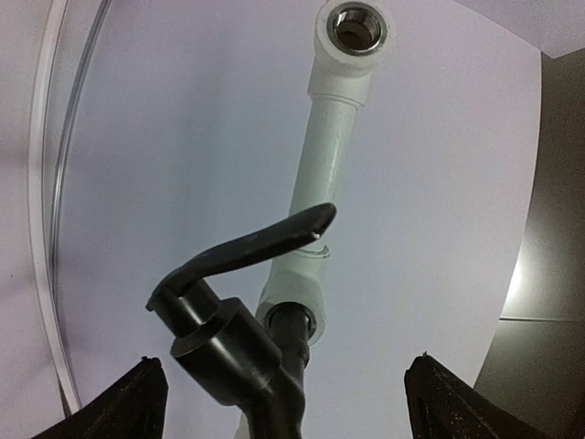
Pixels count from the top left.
**A gripper starting at the camera moves straight at a fixed speed. Which of the white tee fitting seen at (354, 31) or the black faucet seen at (249, 365) takes less time to reach?**
the black faucet

**Should the photographer's focus distance for the white tee fitting seen at (354, 31) be set nearer or farther compared with that for the black faucet seen at (249, 365)?**
farther

**If the white tee fitting seen at (354, 31) were exchanged with the black faucet seen at (249, 365), would the white tee fitting seen at (354, 31) have to travel rightward in the camera's view?**
no

**If this photo were printed on clear film and viewed from the front, would the black faucet seen at (249, 365) be on the right or left of the white tee fitting seen at (354, 31)?**
left

